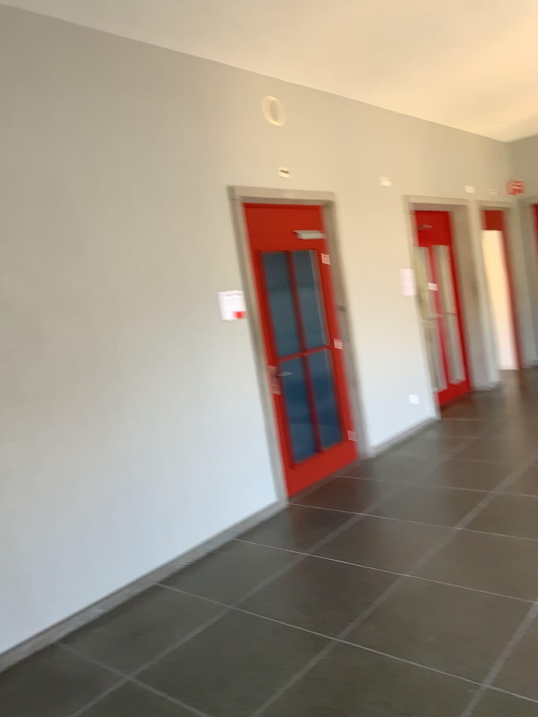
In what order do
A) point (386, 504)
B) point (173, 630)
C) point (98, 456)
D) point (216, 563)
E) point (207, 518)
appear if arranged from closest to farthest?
point (173, 630)
point (98, 456)
point (216, 563)
point (207, 518)
point (386, 504)

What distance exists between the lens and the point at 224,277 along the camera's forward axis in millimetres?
4324

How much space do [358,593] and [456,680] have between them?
803mm

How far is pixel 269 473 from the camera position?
4555mm

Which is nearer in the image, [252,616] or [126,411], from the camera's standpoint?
[252,616]

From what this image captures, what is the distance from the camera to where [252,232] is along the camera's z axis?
4578 mm

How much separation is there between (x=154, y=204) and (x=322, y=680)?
2848 mm

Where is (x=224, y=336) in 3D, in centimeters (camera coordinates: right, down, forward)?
(-31, -10, 427)

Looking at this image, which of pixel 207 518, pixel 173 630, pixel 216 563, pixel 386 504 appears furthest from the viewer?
pixel 386 504

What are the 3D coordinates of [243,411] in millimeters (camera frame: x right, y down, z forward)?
(-174, 446, 4371)

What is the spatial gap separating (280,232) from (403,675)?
11.0 ft

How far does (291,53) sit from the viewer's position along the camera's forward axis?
4402 millimetres

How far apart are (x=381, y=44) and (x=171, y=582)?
154 inches

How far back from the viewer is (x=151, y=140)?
386cm

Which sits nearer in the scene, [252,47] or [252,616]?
[252,616]

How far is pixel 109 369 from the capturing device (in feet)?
11.6

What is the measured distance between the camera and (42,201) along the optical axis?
10.7 feet

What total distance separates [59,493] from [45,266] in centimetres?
123

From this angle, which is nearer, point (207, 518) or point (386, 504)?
point (207, 518)

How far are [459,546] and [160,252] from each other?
257cm

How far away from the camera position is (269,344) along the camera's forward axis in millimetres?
4625

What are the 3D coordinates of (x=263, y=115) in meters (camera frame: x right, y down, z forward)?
(-0.03, -1.86, 4.72)

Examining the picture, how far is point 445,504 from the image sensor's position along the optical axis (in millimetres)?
4164
